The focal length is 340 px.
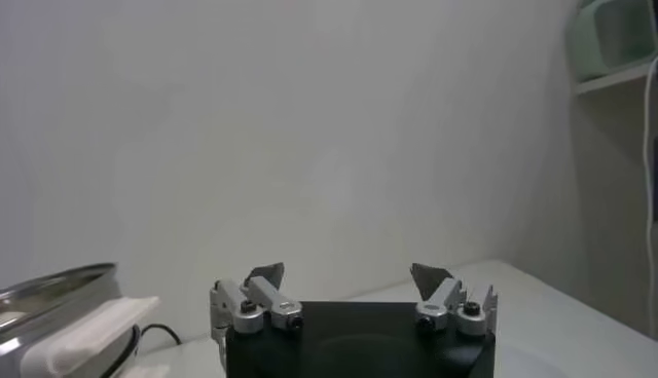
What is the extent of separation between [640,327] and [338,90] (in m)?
0.777

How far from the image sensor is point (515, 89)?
0.642 meters

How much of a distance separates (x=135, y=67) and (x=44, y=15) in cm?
17.8

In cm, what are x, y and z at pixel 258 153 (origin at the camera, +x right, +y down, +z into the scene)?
(-13.9, -6.9, 62.9)

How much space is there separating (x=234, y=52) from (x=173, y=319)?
0.521 metres

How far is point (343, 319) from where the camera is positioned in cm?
15.2

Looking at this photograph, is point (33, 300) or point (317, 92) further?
point (317, 92)

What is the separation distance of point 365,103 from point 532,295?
0.420 m

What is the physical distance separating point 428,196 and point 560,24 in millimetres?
413

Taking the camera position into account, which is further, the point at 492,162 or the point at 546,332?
the point at 492,162

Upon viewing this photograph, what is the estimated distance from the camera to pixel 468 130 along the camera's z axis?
2.116 feet

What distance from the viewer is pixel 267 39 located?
61.6cm

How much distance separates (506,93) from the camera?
64.2cm

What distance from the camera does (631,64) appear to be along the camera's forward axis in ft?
1.911

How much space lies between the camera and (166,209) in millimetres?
631

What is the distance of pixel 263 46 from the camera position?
616mm

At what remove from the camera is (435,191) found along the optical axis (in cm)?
65.1

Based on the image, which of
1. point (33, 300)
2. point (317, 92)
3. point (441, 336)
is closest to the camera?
point (441, 336)

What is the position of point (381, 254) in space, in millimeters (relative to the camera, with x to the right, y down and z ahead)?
(96, 124, 657)

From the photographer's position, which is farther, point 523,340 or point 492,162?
point 492,162

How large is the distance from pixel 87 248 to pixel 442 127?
712 millimetres

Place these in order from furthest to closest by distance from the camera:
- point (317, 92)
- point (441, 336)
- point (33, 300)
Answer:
point (317, 92) → point (33, 300) → point (441, 336)

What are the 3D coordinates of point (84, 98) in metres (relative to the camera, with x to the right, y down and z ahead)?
(-0.455, -0.170, 0.612)
